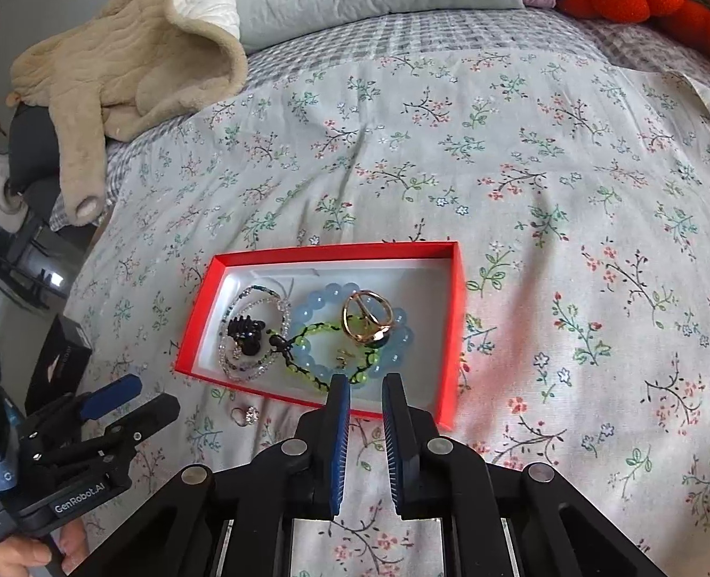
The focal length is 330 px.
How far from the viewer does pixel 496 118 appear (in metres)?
0.289

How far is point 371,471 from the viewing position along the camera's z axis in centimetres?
17.4

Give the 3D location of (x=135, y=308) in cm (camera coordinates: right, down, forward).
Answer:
(-26.1, 2.1, 32.7)

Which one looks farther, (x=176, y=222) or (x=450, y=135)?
(x=176, y=222)

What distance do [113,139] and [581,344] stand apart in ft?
3.839

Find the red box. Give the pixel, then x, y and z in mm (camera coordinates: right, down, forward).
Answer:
(450,325), at (43, 17, 143)

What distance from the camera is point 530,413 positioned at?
0.159m

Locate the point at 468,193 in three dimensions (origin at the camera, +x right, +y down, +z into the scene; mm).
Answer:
(89, -76, 241)

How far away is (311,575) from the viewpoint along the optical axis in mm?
145

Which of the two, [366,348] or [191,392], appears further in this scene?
[191,392]

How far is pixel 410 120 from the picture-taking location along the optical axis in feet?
1.074

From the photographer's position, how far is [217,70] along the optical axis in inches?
18.69

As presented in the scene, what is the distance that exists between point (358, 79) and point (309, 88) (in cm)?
6.6

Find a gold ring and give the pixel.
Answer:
(368, 323)

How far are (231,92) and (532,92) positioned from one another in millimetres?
415

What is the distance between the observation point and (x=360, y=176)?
29.3 cm

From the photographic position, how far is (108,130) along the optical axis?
69.0 cm

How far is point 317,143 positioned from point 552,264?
29.1 cm

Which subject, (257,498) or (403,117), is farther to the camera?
(403,117)
